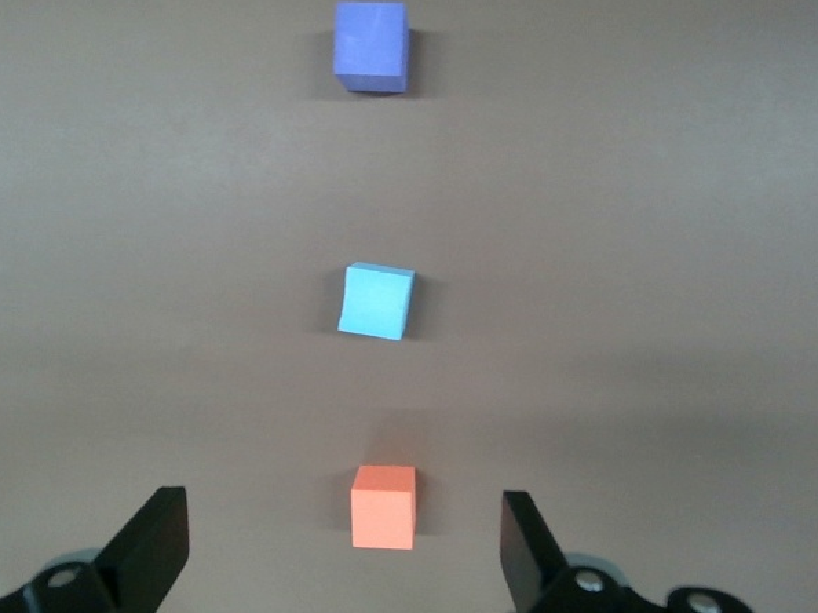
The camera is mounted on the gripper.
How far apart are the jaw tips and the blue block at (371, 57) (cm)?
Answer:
Roughly 41.1 cm.
